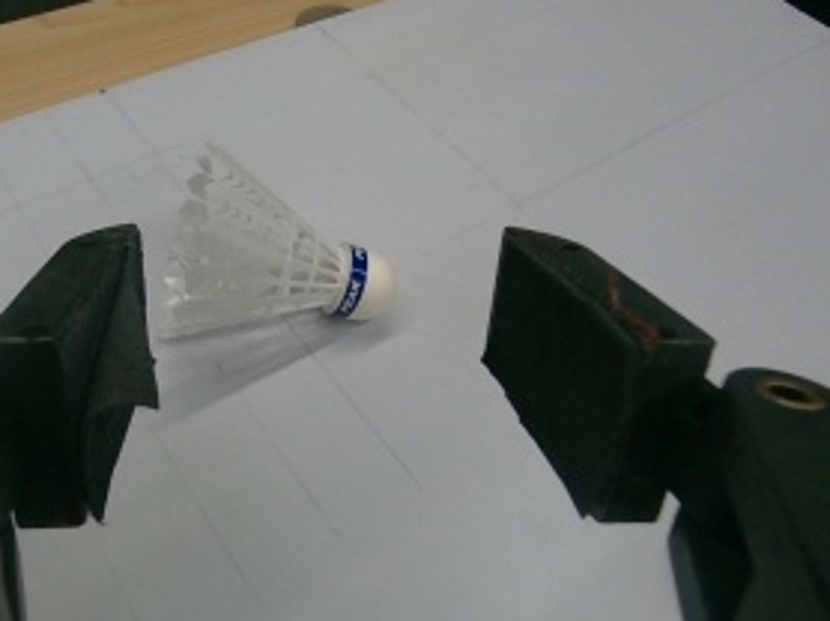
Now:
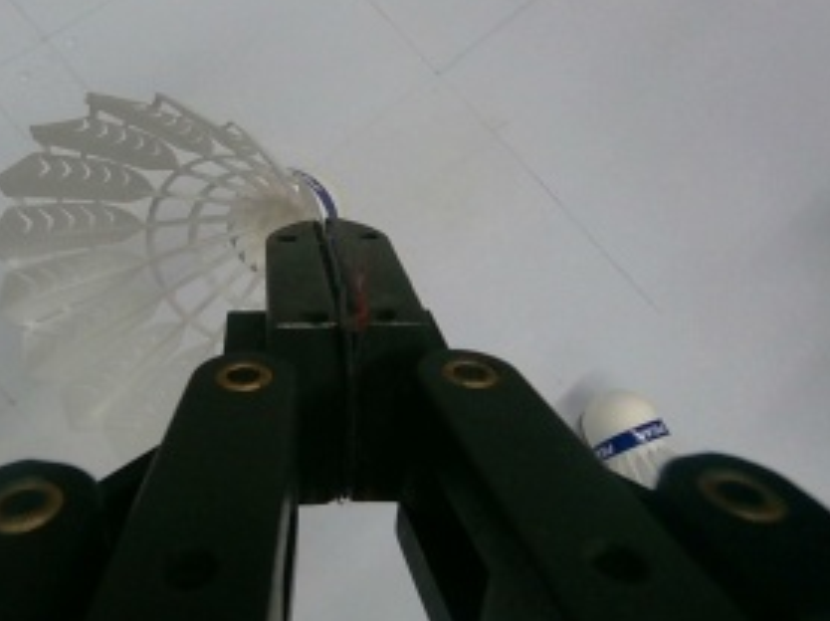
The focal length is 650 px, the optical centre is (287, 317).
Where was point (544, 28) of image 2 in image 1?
[624, 178]
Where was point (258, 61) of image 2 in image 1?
[342, 184]
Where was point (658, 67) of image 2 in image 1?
[751, 218]
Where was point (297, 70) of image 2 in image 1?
[378, 194]
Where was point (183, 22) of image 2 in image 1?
[277, 152]
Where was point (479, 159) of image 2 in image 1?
hidden
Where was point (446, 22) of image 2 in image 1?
[524, 168]
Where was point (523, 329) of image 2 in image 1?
hidden
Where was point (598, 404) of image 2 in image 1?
hidden
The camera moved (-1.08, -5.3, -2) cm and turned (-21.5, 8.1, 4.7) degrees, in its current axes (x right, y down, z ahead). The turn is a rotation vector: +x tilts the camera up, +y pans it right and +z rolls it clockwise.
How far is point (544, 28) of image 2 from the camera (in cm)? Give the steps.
Match in image 1: (624, 178)
Lens distortion: small
Corrected for the turn = (624, 178) rotated by (21.5, -8.1, -4.7) degrees = (537, -123)
Parallax in y = -123 - 28 = -151 px
Pixels from centre = -123 - 317 = -440 px
Depth = (focal length * move down - pixels from centre * move ahead) / parallax = (650 * (-5.3) - (-440) * (-2)) / (-151) = (-3445 - 880) / (-151) = -4325 / (-151) = 28.6 cm
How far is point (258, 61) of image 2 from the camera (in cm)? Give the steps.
Match in image 1: (342, 184)
Lens distortion: small
Corrected for the turn = (342, 184) rotated by (21.5, -8.1, -4.7) degrees = (226, -107)
Parallax in y = -107 - 61 = -168 px
Pixels from centre = -107 - 317 = -424 px
Depth = (focal length * move down - pixels from centre * move ahead) / parallax = (650 * (-5.3) - (-424) * (-2)) / (-168) = (-3445 - 848) / (-168) = -4293 / (-168) = 25.6 cm
